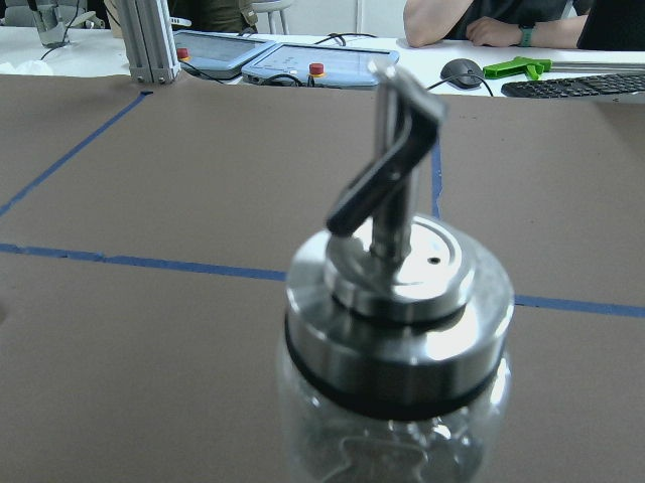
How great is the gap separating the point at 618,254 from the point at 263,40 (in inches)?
38.93

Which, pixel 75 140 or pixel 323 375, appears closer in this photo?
pixel 323 375

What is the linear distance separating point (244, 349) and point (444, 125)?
15.60 inches

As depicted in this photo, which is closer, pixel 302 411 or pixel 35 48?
pixel 302 411

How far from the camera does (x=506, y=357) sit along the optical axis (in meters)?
0.29

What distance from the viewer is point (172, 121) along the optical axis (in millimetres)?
583

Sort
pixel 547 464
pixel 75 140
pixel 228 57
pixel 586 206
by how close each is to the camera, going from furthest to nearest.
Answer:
pixel 228 57 → pixel 75 140 → pixel 586 206 → pixel 547 464

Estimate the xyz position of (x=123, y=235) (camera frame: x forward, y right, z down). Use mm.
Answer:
(394, -169, -3)

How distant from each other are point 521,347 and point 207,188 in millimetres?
310

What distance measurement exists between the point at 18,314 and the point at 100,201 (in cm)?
14.5

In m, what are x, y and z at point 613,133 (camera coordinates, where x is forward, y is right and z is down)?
(0.547, 0.340, -0.126)

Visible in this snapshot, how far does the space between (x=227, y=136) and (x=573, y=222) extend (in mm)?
376

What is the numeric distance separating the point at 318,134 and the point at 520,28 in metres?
0.86

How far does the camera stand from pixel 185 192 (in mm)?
448

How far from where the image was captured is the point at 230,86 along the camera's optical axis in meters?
0.68

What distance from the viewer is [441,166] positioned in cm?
48.6

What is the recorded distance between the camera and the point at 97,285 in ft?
1.13

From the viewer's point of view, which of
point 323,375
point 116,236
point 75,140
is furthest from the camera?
point 75,140

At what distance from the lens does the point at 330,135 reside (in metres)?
0.55

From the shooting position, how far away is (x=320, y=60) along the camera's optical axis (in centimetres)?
100.4

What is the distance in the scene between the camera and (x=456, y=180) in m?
0.46

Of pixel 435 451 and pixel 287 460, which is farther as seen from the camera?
pixel 287 460

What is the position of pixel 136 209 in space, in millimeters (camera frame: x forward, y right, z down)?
(426, -171, -28)
